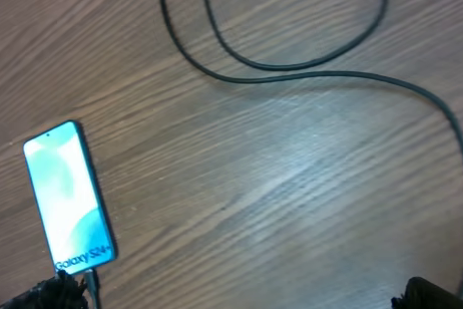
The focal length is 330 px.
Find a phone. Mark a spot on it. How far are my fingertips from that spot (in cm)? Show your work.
Where the fingertips would meet: at (246, 292), depth: about 9.5 cm
Phone: at (56, 153), depth: about 35.1 cm
Ahead = object depth - fingertip depth = 35.1 - 9.5 = 25.6 cm
Right of the fingertips: about -20.6 cm
Down from the fingertips: about -5.6 cm
Straight-line distance = sqrt(ahead^2 + right^2 + down^2) = sqrt(25.6^2 + (-20.6)^2 + (-5.6)^2) = 33.3 cm
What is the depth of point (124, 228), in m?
0.337
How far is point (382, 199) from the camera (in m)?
0.285
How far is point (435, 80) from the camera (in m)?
0.281
